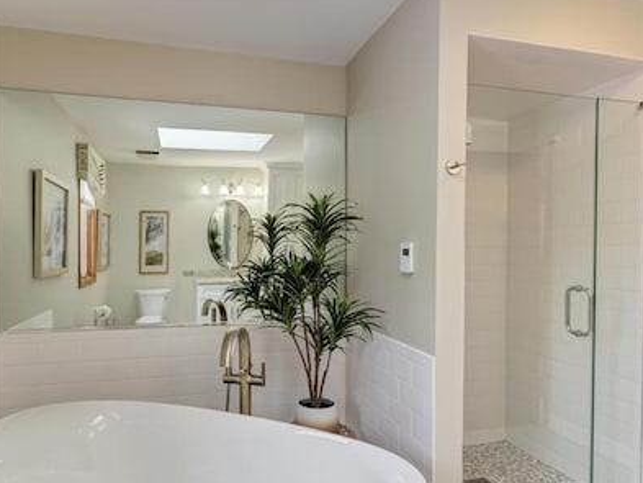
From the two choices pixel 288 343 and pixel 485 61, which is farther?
pixel 288 343

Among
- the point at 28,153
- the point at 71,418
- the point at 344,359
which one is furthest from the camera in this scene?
the point at 344,359

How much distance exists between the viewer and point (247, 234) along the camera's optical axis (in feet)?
8.50

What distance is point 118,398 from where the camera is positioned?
2.35 meters

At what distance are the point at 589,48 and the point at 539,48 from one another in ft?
0.80

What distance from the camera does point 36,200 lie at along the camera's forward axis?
2.26m

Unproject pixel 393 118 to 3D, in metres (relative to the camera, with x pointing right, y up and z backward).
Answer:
(0.32, 0.56, -2.22)

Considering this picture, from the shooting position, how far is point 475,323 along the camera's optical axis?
3187mm

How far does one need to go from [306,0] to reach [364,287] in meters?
1.40

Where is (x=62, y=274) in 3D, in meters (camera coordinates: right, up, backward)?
(-1.36, -0.17, -2.33)

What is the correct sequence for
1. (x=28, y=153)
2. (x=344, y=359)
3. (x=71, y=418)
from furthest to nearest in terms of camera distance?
(x=344, y=359)
(x=28, y=153)
(x=71, y=418)

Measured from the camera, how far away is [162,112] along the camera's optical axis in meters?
2.47

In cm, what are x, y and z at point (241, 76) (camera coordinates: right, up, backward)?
(-45, 90, -257)

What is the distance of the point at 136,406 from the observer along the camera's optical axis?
1.99m

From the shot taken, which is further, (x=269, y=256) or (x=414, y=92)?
(x=269, y=256)

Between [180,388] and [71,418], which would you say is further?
[180,388]

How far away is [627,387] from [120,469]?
2415mm

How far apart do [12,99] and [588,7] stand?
2.66 metres

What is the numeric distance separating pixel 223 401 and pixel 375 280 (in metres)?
1.08

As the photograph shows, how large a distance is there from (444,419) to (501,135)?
75.0 inches

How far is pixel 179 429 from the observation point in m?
1.94

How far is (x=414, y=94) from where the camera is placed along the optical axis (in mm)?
2040

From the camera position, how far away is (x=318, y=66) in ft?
8.94
